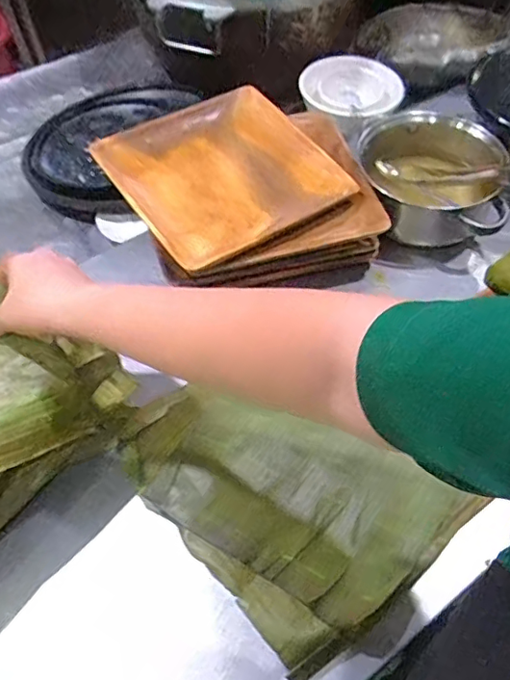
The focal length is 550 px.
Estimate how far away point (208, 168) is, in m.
0.709
